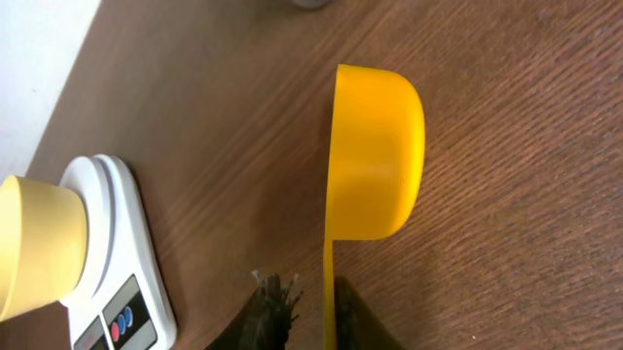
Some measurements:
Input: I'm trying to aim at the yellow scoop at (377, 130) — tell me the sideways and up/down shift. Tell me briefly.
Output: It needs 0.9 in to the right and 1.6 in up.
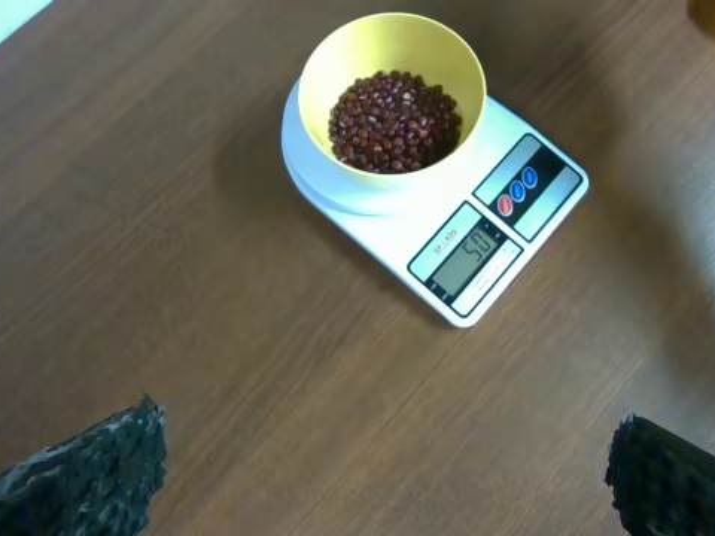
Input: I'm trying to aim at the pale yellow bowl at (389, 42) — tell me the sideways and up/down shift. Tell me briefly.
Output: It needs 0.2 in to the left and 2.6 in up.
